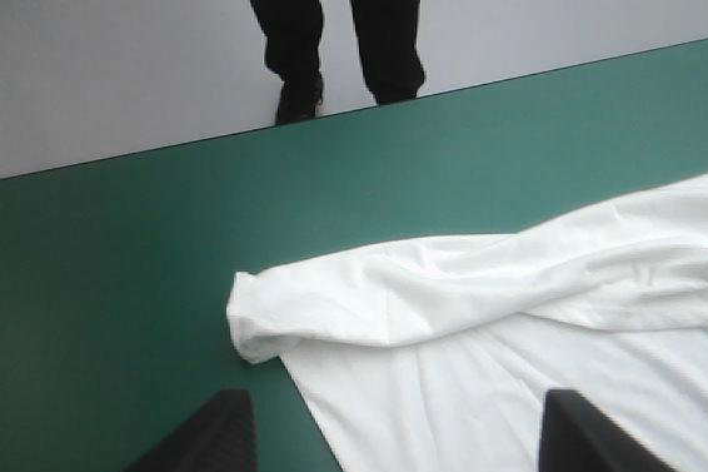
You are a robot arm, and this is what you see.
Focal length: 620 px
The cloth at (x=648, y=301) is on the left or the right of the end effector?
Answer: Right
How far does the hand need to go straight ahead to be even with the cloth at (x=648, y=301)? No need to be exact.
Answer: 36 cm
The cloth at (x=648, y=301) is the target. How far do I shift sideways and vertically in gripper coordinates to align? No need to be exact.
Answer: Right by 21 cm / down by 13 cm
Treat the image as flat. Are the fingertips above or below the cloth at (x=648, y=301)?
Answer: Below
